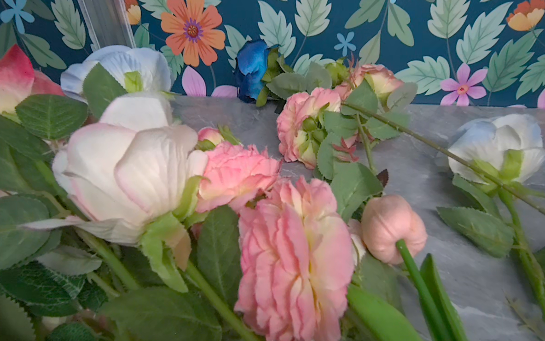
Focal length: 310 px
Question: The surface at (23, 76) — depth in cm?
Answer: The camera depth at the surface at (23, 76) is 22.3 cm.

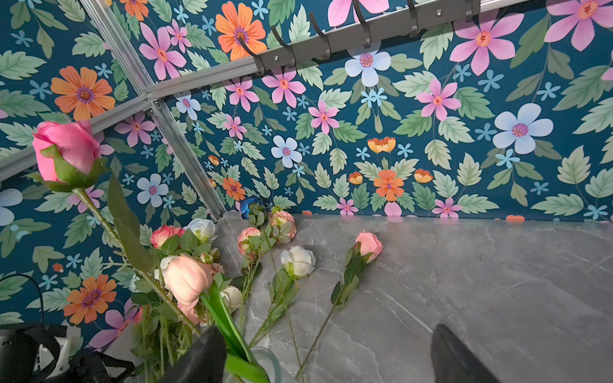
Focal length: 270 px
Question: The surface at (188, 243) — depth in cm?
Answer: The camera depth at the surface at (188, 243) is 70.8 cm.

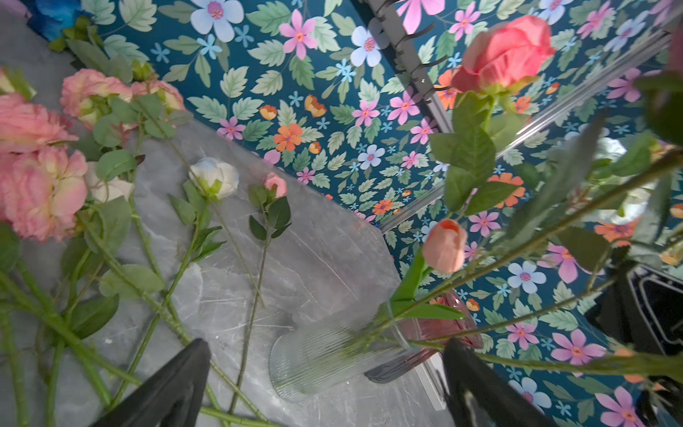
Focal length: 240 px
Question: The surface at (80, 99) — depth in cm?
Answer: The camera depth at the surface at (80, 99) is 29.5 cm.

